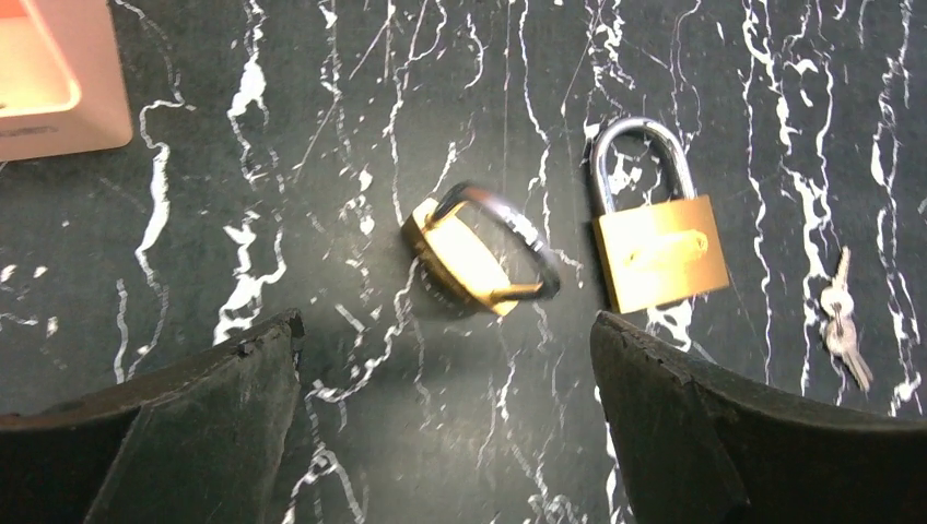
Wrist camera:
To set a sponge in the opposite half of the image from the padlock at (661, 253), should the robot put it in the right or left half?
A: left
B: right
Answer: A
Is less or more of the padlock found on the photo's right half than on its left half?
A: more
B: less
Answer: A
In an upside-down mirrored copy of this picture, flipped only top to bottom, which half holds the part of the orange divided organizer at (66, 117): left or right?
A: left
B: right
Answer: A
